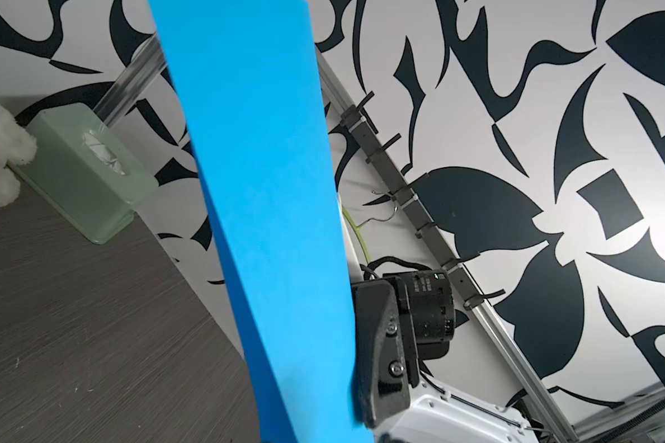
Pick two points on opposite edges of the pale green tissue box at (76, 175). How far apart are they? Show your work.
Physical size ≈ 15.2 cm
Opposite edges: (50, 203), (115, 135)
Size in pixels = √((115 − 50)² + (203 − 135)²) = 94 px
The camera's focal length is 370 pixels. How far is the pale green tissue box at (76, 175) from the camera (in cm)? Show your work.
Depth = focal length × physical size / size in pixels = 370 × 15.2 / 94 = 59.8 cm
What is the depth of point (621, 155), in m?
0.602
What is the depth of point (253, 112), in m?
0.098
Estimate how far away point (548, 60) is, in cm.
59.9
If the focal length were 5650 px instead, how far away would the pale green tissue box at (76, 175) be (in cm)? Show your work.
Depth = focal length × physical size / size in pixels = 5650 × 15.2 / 94 = 913.6 cm
